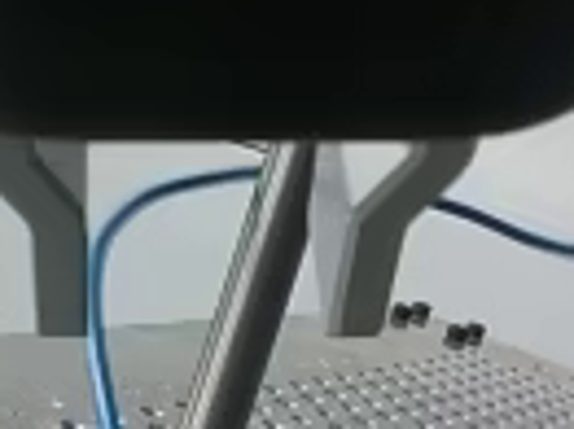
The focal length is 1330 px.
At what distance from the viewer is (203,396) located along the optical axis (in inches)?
9.33

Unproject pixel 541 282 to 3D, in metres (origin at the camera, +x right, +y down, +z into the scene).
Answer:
(0.212, 0.058, 1.162)

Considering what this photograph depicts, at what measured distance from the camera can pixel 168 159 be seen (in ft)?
4.376

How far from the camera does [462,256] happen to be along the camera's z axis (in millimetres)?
1192

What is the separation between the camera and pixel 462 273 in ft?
3.910

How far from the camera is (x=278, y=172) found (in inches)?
9.17

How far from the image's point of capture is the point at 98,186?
53.82 inches

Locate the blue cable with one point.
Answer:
[107, 378]

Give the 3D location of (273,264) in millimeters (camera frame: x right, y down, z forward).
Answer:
(-2, 9, 233)

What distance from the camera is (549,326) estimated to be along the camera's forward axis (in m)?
1.157

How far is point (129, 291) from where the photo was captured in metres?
1.343
